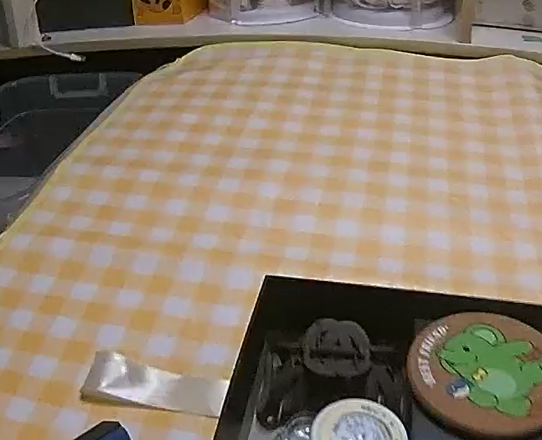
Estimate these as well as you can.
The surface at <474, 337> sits 35.9 cm from the camera.
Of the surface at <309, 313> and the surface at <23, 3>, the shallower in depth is the surface at <309, 313>.
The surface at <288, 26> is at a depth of 89.4 cm.
